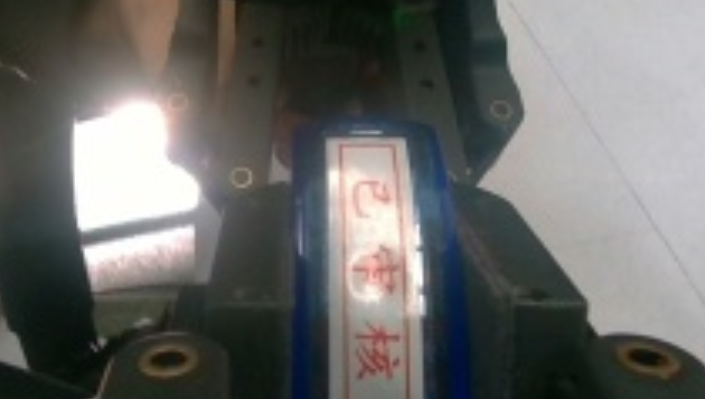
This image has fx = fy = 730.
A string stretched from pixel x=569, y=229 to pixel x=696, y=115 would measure 9.8 cm.
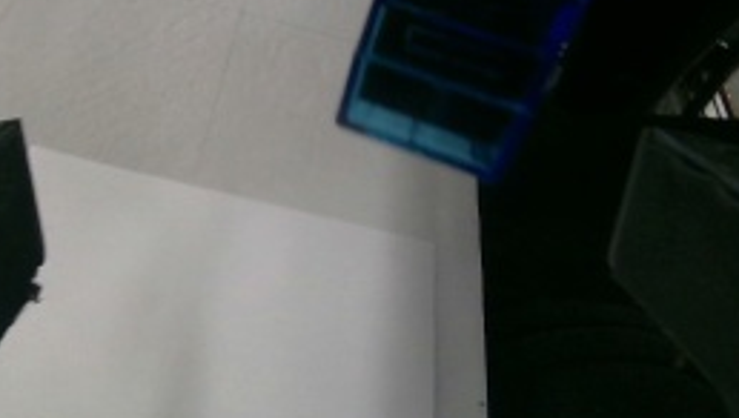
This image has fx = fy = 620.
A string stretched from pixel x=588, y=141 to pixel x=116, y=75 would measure 22.3 cm.
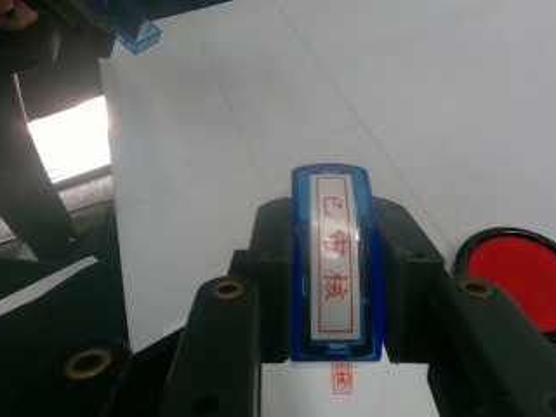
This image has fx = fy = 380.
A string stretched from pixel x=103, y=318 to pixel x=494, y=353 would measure 25.4 cm.
